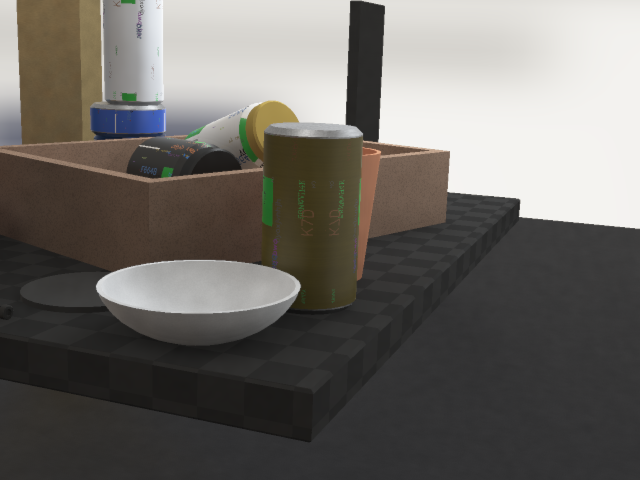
Check whether the distance from the camera to the bowl at 198,295 exceeds 30 in. (Y/N) N
The point at 249,142 — depth? The depth of the point at 249,142 is 32.7 in.
Which one is more in the foreground, the point at 79,383 or the can at 127,120? Between the point at 79,383 and the can at 127,120, the one more in the foreground is the point at 79,383.
